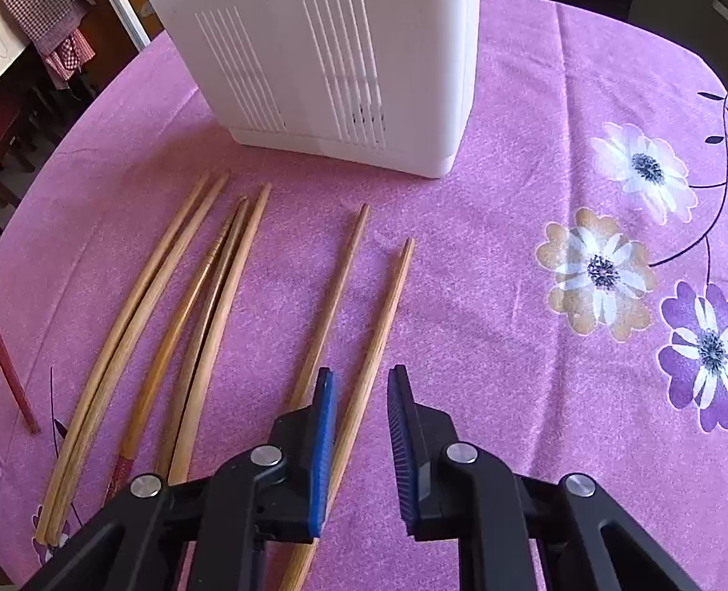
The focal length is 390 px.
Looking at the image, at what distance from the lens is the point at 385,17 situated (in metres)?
0.105

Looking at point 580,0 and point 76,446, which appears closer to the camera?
point 76,446

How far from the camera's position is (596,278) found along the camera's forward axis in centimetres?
15.1

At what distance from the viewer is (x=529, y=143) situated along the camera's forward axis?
18.7 centimetres

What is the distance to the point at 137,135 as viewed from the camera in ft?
0.797

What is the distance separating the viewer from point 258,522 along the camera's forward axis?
0.064 m

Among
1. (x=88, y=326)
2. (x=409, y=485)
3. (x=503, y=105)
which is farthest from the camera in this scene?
(x=503, y=105)

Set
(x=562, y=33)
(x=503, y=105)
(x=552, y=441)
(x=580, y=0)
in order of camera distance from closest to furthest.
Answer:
(x=552, y=441)
(x=503, y=105)
(x=562, y=33)
(x=580, y=0)

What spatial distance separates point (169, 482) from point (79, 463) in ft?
0.205

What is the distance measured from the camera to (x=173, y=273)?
185 mm

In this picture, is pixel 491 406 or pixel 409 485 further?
pixel 491 406

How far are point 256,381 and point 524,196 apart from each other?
0.149 metres

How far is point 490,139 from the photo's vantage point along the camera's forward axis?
0.191m

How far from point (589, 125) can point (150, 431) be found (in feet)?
0.940

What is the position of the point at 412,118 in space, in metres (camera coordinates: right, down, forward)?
(0.020, -0.073, 0.148)

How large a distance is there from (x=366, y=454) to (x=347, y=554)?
1.61 inches

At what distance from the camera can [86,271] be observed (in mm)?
196

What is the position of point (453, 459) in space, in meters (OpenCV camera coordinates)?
(0.019, 0.035, 0.076)

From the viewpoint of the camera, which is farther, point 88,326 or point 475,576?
point 88,326

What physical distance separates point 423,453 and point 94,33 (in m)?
1.458

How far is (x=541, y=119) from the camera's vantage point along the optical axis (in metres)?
0.193

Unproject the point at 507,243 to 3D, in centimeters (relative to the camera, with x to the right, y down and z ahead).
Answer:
(6.4, -2.3, 16.5)

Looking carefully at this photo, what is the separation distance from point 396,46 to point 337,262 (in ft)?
0.312
